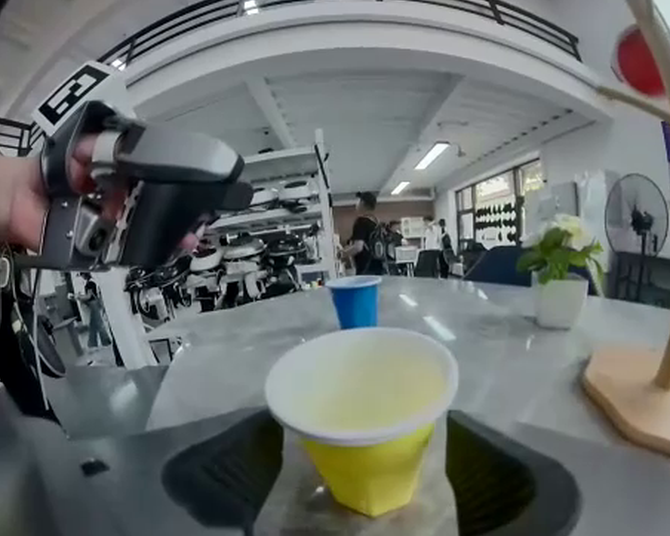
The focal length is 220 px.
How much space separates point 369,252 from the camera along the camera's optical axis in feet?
7.00

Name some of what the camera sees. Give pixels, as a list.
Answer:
- yellow cup [365,430]

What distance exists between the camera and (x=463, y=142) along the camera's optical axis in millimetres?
3442

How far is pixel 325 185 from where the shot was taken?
158.0 cm

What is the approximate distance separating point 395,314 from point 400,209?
5.44m

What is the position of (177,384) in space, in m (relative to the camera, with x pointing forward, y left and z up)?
(0.229, 0.200, -0.135)

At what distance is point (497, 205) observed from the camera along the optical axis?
419.9 centimetres

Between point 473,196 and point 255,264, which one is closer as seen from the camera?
point 255,264

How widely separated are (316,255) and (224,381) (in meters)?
1.62

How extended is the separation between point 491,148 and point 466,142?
67.9cm

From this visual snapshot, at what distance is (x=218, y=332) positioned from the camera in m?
0.42

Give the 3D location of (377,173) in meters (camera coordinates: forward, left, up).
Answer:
(5.083, -0.945, 2.236)

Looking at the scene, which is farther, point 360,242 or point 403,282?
point 360,242

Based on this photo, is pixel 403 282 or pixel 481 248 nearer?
pixel 403 282

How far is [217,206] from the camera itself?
176 mm

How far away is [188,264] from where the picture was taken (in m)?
1.76

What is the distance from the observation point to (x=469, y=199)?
4.88 m

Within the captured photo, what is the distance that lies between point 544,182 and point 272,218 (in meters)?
3.54
